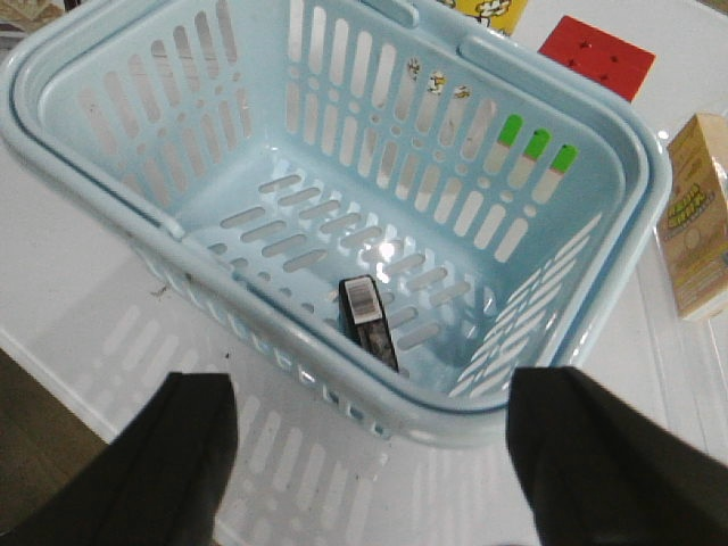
Is the carton at (700, 217) less than 70 centimetres away from where the picture was taken?
=> yep
How much distance separates the camera from pixel (522, 457)? Reply in plain English.
=> Pixel (522, 457) lies at roughly 10.2 centimetres from the camera.
Guess how far the red block at (597, 55) is from the lens. Reply in plain English.
=> The range from the camera to the red block at (597, 55) is 48.4 centimetres.
Pixel (116, 523) closer than pixel (152, 79)?
=> yep
Of the two, pixel (521, 398) and the dark tissue pack at (370, 322), which one is farther back? Reply in plain English.
=> Of pixel (521, 398) and the dark tissue pack at (370, 322), the one farther from the camera is the dark tissue pack at (370, 322).
